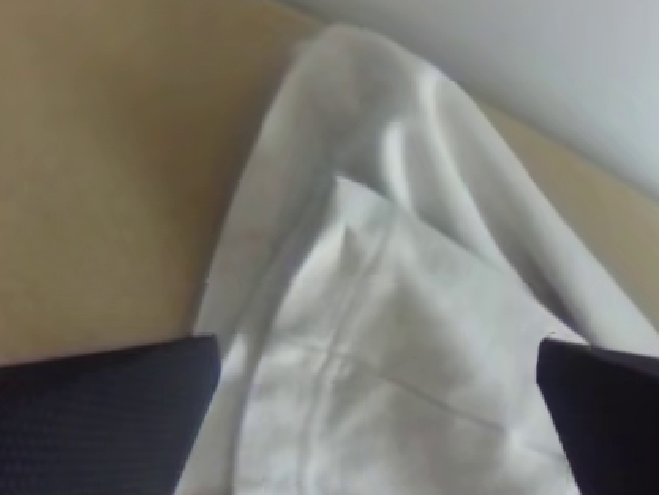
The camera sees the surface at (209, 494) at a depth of 160 mm.
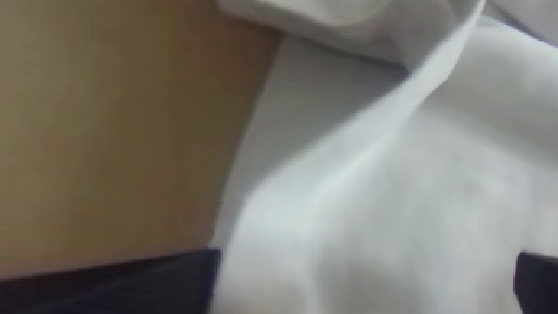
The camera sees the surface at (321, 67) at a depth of 173 mm.
